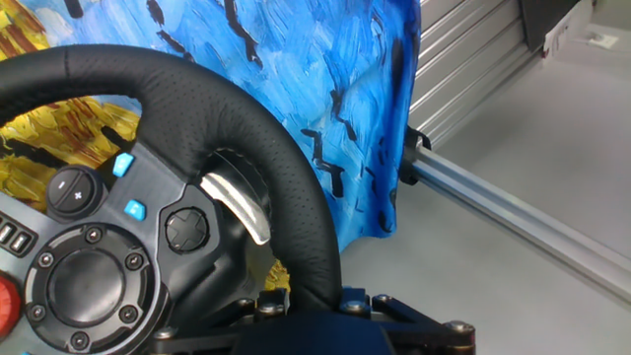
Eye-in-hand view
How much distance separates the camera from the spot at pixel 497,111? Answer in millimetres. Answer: As far as I can tell, the spot at pixel 497,111 is 964 millimetres from the camera.
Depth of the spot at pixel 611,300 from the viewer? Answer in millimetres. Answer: From the lens, the spot at pixel 611,300 is about 401 millimetres away.
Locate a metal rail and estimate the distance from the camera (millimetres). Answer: 513,207, 469 millimetres
